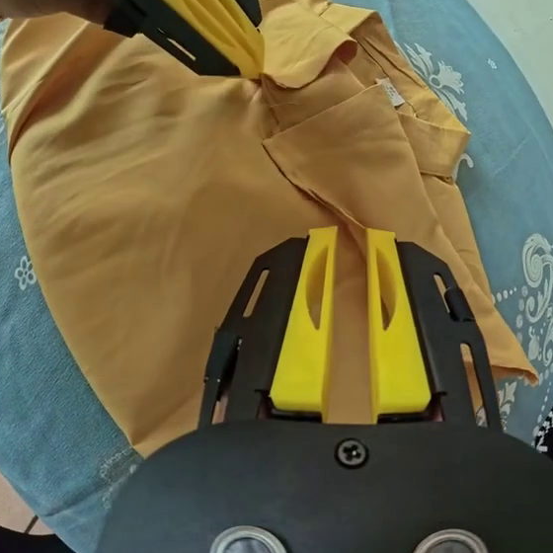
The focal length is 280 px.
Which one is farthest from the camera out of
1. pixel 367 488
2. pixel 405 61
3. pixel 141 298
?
pixel 405 61

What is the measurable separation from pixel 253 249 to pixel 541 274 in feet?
1.514

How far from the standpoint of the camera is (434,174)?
0.842 ft

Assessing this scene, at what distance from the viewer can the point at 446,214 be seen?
0.265m

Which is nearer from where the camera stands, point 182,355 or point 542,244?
point 182,355

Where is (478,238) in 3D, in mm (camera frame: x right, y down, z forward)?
(259, -45, 291)

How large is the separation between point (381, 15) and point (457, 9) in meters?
0.301

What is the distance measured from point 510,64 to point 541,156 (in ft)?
0.822

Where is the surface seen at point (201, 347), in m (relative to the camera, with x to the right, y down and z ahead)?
(-0.057, 0.053, 0.208)

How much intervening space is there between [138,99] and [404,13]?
448 mm

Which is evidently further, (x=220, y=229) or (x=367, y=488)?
(x=220, y=229)

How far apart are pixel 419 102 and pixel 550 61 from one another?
50.1 cm

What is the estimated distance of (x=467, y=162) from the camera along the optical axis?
29.7cm

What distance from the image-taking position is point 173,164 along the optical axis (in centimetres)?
20.8

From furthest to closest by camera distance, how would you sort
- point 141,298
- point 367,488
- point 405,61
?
point 405,61 > point 141,298 > point 367,488

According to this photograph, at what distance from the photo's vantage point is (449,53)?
0.310 meters

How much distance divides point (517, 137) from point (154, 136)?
56.5 cm

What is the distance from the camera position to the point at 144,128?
0.206 meters

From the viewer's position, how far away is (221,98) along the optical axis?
21.8 centimetres

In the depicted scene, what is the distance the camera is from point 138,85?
0.675 feet

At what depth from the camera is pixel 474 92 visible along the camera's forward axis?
12.30 inches

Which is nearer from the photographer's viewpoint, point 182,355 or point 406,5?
point 182,355

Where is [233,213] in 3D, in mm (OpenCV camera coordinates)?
(-35, -48, 215)
